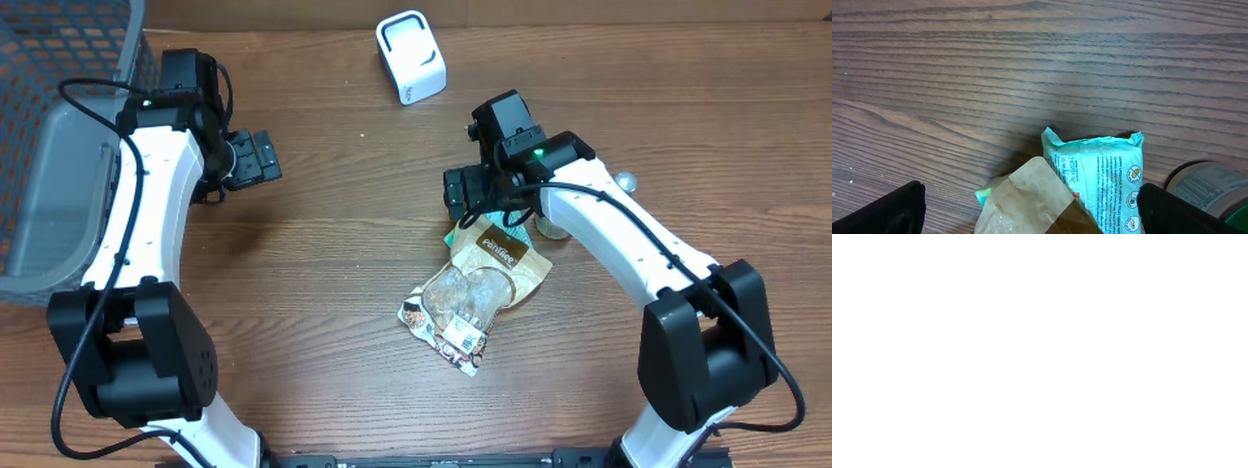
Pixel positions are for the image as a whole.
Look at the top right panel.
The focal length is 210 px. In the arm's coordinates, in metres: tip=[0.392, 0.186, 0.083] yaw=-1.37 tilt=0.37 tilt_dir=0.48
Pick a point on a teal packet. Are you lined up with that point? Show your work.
Teal packet: at (1105, 169)
Going straight down, the gripper lands at: (1046, 159)
Error right in the image ~ 0.041 m
Error up in the image ~ -0.006 m
Image right, in the arm's axes = (cos(yaw), sin(yaw)) = (cos(-1.37), sin(-1.37)) = (0.199, -0.980)
Image up, in the arm's axes = (-sin(yaw), cos(yaw)) = (0.980, 0.199)
Move = error right * image right + error up * image up = 0.041 * (0.199, -0.980) + (-0.006) * (0.980, 0.199) = (0.002, -0.041) m
New position = tip + move = (0.392, 0.186) + (0.002, -0.041) = (0.394, 0.145) m
Distance to move = sqrt(0.002**2 + (-0.041)**2) = 0.041 m
Lined up (within 0.02 m)? 0.041 >= 0.02, so no
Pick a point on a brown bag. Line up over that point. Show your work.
Brown bag: at (1028, 201)
Going straight down, the gripper lands at: (1046, 159)
Error right in the image ~ -0.011 m
Error up in the image ~ -0.026 m
Image right, in the arm's axes = (cos(yaw), sin(yaw)) = (cos(-1.37), sin(-1.37)) = (0.199, -0.980)
Image up, in the arm's axes = (-sin(yaw), cos(yaw)) = (0.980, 0.199)
Move = error right * image right + error up * image up = -0.011 * (0.199, -0.980) + (-0.026) * (0.980, 0.199) = (-0.028, 0.006) m
New position = tip + move = (0.392, 0.186) + (-0.028, 0.006) = (0.364, 0.192) m
Distance to move = sqrt((-0.028)**2 + 0.006**2) = 0.029 m
Lined up to begin with (within 0.02 m)? 0.029 >= 0.02, so no
